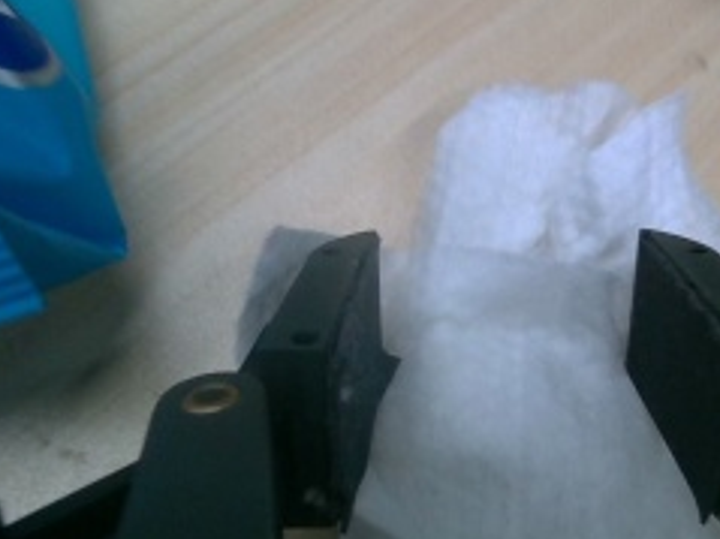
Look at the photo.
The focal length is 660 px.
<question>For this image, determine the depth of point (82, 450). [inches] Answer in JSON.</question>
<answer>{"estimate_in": 4.2}</answer>
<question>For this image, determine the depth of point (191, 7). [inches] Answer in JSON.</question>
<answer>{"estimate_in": 5.3}</answer>
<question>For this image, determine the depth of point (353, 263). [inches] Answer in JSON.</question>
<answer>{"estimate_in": 3.4}</answer>
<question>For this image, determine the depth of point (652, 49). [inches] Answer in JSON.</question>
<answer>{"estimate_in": 5.6}</answer>
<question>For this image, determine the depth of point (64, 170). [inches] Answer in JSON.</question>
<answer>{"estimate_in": 3.6}</answer>
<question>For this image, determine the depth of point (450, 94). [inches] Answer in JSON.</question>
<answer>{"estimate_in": 5.3}</answer>
